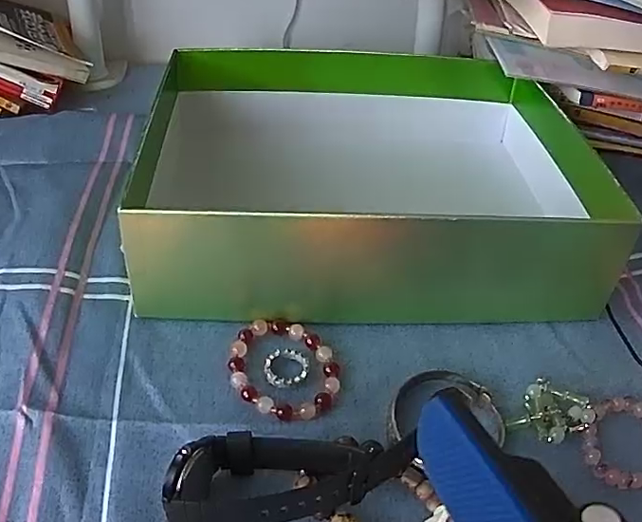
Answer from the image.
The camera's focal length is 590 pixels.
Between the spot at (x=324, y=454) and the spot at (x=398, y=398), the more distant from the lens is the spot at (x=398, y=398).
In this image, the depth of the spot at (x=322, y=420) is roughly twenty-six centimetres.
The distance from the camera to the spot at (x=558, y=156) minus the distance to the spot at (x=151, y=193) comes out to six centimetres.
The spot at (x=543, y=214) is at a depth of forty centimetres.
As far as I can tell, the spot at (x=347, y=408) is twenty-seven centimetres from the camera.
